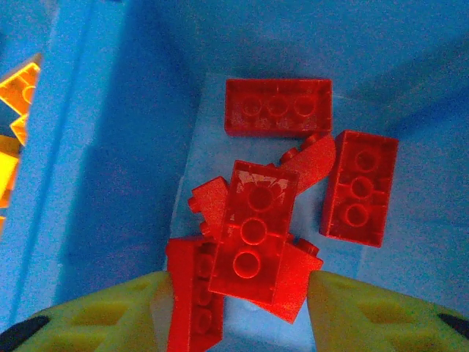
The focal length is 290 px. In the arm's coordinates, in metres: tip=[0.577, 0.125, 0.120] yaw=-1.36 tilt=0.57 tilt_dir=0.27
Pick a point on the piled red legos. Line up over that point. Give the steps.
Piled red legos: at (253, 231)
Where the gripper would land: (243, 262)
Offset right in the image ≈ 0.005 m
Offset up in the image ≈ 0.014 m
Image right, in the arm's axes = (cos(yaw), sin(yaw)) = (cos(-1.36), sin(-1.36)) = (0.209, -0.978)
Image up, in the arm's axes = (-sin(yaw), cos(yaw)) = (0.978, 0.209)
Move = offset right * image right + offset up * image up = 0.005 * (0.209, -0.978) + 0.014 * (0.978, 0.209) = (0.015, -0.002) m
New position = tip + move = (0.577, 0.125) + (0.015, -0.002) = (0.592, 0.123) m
Distance to move = sqrt(0.015^2 + (-0.002)^2) = 0.015 m
Lined up before moving (within 0.02 m)? 0.015 < 0.02, so yes
